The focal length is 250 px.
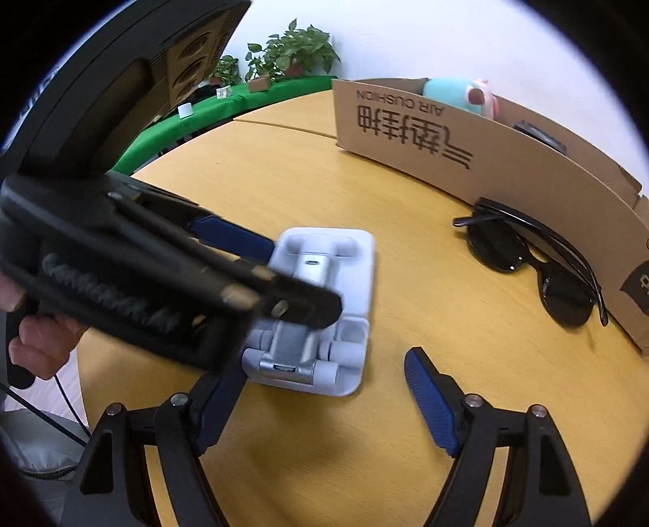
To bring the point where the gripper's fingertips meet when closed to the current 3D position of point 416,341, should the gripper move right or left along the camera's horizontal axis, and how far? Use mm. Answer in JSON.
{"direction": "right", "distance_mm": 48}

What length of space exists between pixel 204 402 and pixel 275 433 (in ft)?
0.16

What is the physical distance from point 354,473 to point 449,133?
23.7cm

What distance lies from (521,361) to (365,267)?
11.2 centimetres

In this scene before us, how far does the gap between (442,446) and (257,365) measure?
0.278ft

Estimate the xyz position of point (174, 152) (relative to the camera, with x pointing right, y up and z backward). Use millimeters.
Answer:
(-318, 271, -404)

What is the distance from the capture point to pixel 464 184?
17.9 centimetres

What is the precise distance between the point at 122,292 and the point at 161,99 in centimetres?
9.0

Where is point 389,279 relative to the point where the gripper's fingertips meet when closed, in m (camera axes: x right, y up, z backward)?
(0.039, 0.037, -0.024)

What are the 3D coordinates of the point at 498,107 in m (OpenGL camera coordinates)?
(0.329, 0.330, -0.298)

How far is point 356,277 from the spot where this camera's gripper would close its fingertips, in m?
0.04

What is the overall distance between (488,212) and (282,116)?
1.440ft

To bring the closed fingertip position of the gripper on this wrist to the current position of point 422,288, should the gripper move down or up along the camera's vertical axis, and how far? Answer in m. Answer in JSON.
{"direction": "up", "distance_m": 0.032}

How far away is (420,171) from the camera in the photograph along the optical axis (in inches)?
8.19

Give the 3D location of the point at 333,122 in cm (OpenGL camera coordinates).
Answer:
(1.3, 26.6, -35.8)

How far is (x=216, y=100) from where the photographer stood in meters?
0.84

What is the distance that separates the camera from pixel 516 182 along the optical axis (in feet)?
0.45

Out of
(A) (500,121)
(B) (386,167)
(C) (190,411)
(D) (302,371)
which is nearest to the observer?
(C) (190,411)

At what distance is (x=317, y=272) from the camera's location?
134mm

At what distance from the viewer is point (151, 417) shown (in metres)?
0.06

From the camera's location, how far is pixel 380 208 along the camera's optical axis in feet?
0.65

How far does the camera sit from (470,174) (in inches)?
6.66

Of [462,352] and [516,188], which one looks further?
[516,188]

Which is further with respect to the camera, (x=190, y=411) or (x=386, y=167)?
(x=386, y=167)

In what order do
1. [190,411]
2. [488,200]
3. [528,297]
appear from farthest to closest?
[488,200] → [528,297] → [190,411]

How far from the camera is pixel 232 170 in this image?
0.917 ft

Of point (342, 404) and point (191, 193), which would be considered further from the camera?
point (191, 193)
